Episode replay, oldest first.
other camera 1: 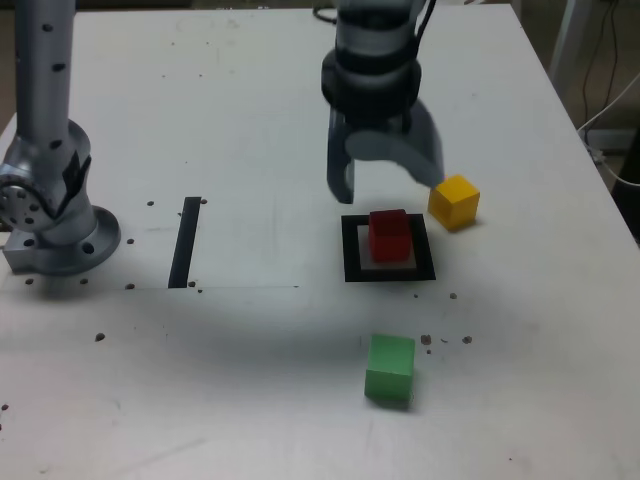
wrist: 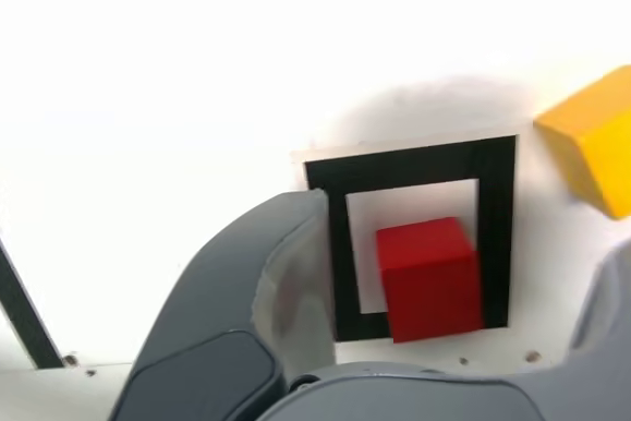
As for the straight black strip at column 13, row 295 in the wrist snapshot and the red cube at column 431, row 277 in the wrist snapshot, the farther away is the straight black strip.
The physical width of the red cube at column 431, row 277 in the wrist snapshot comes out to 0.040 m.
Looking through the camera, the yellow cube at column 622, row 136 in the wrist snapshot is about 0.148 m away.
